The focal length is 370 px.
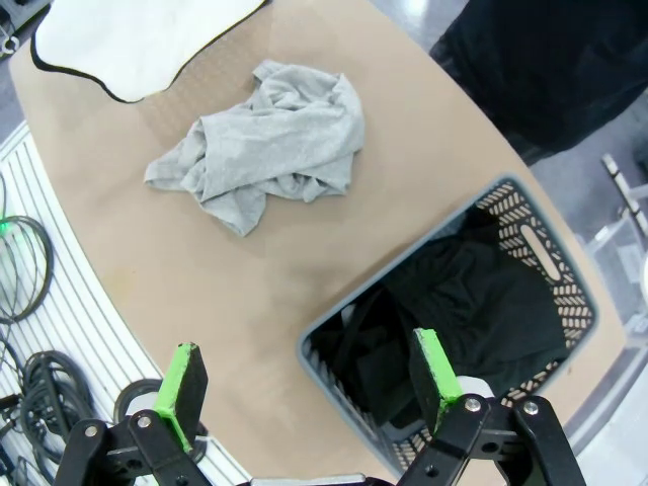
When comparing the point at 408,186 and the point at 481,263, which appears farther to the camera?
the point at 408,186

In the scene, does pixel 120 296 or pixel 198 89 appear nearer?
pixel 120 296

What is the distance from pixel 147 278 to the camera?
45.4 centimetres

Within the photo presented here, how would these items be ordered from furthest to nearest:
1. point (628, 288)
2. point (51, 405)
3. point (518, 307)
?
point (628, 288) → point (51, 405) → point (518, 307)

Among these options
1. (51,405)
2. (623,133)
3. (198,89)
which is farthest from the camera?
(623,133)

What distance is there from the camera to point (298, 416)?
1.454ft

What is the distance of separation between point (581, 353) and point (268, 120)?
0.572 m

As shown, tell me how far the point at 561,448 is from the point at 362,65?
0.546 m

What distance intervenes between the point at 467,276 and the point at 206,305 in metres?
0.316

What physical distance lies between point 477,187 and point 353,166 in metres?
0.181

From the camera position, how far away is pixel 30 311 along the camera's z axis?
56.4 cm

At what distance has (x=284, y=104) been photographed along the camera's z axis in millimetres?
451

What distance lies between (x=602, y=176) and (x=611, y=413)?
1.198 metres

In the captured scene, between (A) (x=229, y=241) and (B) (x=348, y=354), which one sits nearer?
(B) (x=348, y=354)

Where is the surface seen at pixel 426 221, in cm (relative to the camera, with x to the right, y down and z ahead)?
(13.8, -4.2, 48.0)

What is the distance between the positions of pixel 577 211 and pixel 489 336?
5.163ft

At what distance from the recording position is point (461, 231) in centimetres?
45.1

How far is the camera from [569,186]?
1.453 meters

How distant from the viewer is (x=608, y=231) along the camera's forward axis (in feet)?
4.220

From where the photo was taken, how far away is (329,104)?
443 millimetres

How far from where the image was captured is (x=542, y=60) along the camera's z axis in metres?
0.448

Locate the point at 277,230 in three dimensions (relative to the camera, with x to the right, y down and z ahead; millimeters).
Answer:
(-59, -28, 470)

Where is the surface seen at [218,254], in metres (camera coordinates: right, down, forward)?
(-0.136, 0.003, 0.463)
